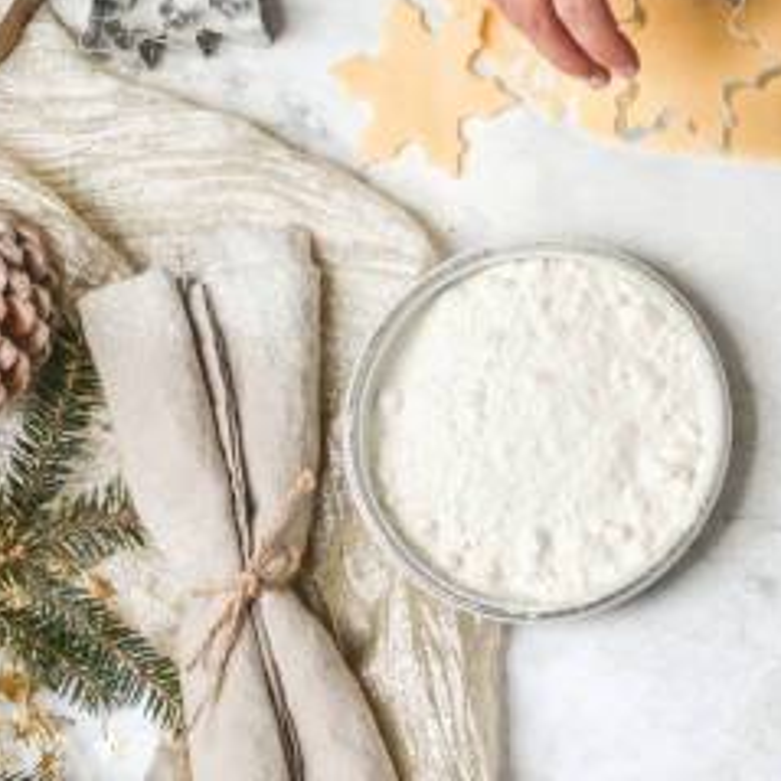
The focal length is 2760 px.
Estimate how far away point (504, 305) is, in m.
1.081
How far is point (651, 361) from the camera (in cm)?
107.7
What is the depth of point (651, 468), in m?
1.068
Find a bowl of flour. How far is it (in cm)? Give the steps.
Position in the image: (540, 429)
Opposite edges: (367, 511), (717, 351)
Size in pixels = sqrt((717 - 367)^2 + (511 - 351)^2) = 385 px
Actual size: about 14.9 cm
Depth = focal length * actual size / size in pixels = 2760 * 14.9 / 385 = 106.8 cm
